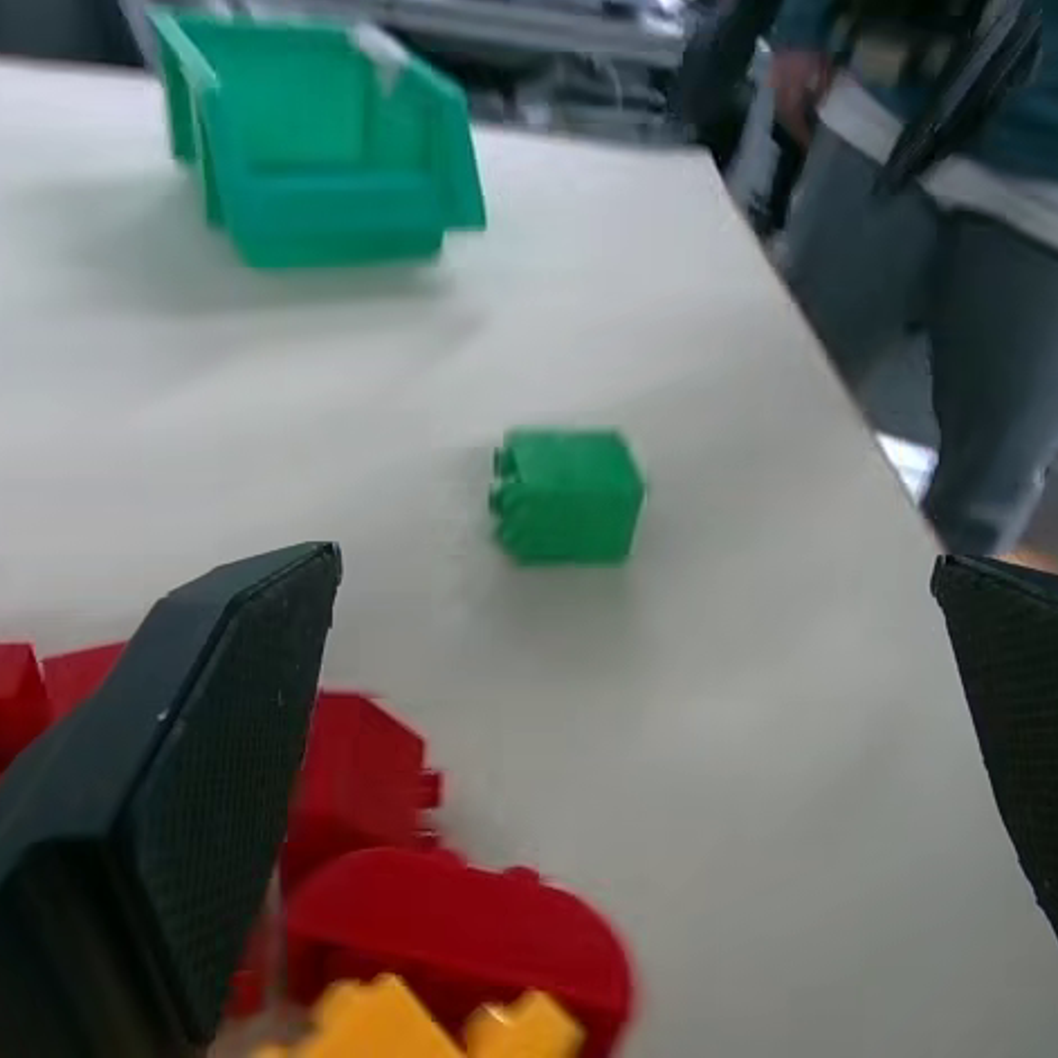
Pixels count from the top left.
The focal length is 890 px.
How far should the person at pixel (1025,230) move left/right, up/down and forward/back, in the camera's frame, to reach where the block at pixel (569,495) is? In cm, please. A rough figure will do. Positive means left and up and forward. (+42, -26, -55)
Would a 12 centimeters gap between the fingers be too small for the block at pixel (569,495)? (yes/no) no
